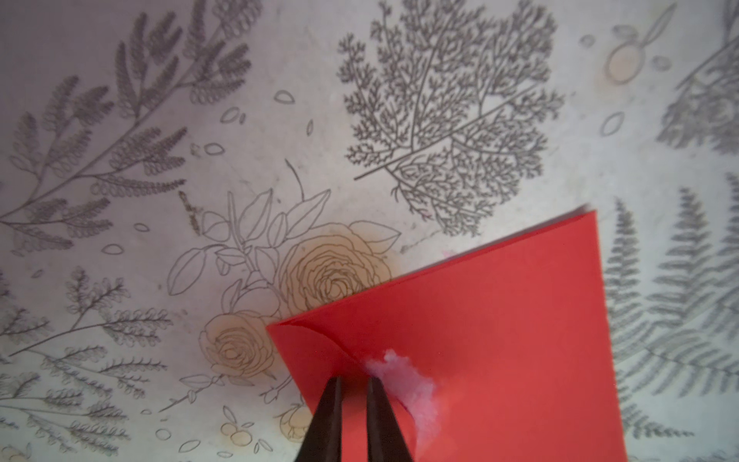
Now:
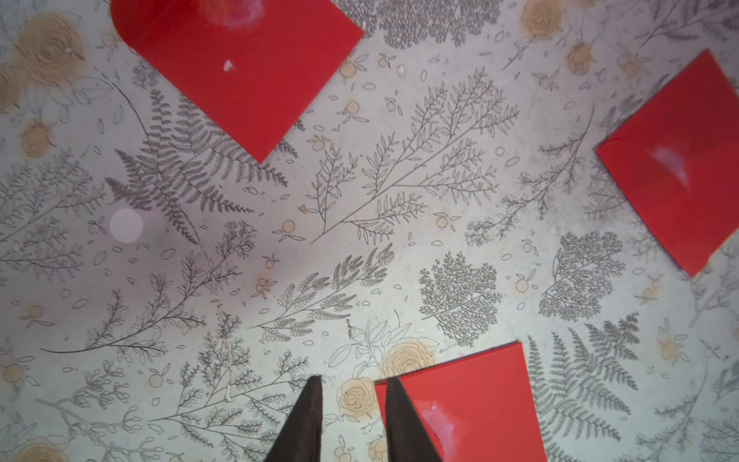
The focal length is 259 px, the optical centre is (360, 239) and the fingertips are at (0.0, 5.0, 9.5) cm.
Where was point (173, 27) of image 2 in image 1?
out of view
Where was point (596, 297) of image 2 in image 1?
out of view
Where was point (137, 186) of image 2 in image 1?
out of view
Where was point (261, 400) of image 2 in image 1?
[64, 357]
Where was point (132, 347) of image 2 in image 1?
out of view
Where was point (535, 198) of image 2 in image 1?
out of view
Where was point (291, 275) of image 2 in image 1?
[16, 91]
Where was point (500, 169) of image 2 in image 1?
out of view
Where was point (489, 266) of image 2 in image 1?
[537, 10]
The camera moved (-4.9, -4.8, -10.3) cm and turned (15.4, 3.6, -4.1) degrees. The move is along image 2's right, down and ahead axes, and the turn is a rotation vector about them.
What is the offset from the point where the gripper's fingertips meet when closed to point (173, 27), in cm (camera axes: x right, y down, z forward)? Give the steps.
Same point in image 1: out of view, so can't triangulate
Depth ≈ 16.6 cm
Right of the camera ≈ -12.0 cm
Down from the camera ≈ -12.8 cm
Offset = (right, down, depth) − fingertips = (-12.0, -12.8, 16.6) − (0.0, 5.0, 9.5) = (-12.0, -17.8, 7.1) cm
Would the fingertips close on that exact spot? no
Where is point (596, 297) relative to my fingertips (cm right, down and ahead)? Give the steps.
Same point in image 1: out of view, so can't triangulate
Depth ≈ 18.5 cm
Right of the camera ≈ 17.0 cm
Down from the camera ≈ 3.9 cm
Offset = (right, down, depth) − fingertips = (17.0, 3.9, 18.5) − (0.0, 5.0, 9.5) = (17.0, -1.1, 9.0) cm
Would the fingertips close on that exact spot? no
